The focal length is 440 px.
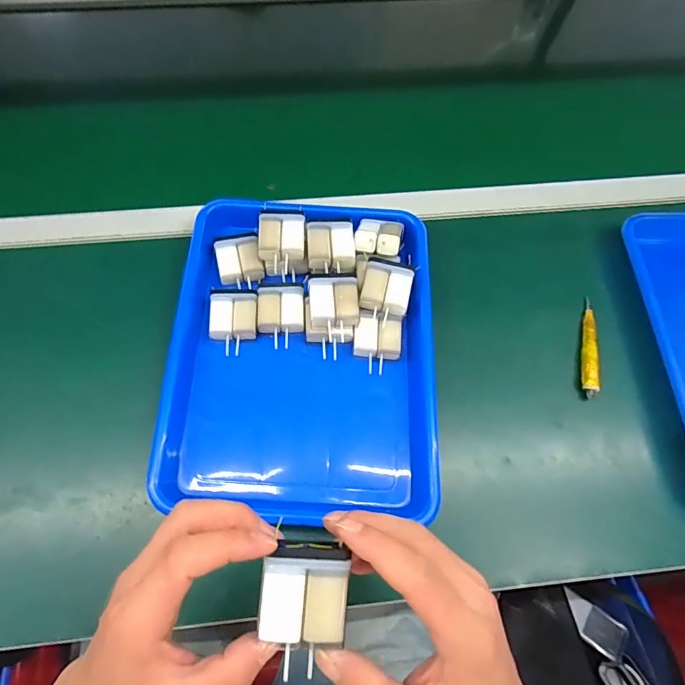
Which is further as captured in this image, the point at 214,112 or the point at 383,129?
the point at 383,129

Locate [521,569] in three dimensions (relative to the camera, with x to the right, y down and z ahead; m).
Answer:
(0.157, 0.202, 0.392)

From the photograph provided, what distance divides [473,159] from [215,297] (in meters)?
0.732

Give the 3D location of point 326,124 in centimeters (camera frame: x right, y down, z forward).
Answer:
(-3.5, -41.6, 88.1)

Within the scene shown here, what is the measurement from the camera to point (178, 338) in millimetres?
410

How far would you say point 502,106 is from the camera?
2.996 feet

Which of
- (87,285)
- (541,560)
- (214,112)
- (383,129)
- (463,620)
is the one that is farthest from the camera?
(383,129)

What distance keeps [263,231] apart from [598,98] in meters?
0.819

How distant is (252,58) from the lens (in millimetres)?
1764

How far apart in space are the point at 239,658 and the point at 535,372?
384 mm

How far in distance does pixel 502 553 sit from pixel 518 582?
2.5 cm

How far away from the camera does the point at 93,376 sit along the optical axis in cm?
49.3

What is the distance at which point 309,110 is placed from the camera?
85.2cm

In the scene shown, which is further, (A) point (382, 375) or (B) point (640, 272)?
(B) point (640, 272)

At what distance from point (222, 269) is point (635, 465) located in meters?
0.448

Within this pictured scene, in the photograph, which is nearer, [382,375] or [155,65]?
[382,375]

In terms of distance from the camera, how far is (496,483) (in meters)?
0.427

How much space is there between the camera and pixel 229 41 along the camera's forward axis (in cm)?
168.2

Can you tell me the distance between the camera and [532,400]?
46.1cm

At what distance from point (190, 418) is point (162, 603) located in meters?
0.217

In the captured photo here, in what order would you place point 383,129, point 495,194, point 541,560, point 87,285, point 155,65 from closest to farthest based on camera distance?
point 541,560 → point 87,285 → point 495,194 → point 383,129 → point 155,65

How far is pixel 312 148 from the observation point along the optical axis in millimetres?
896

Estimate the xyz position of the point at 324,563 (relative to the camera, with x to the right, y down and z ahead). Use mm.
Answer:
(-10, 120, 232)
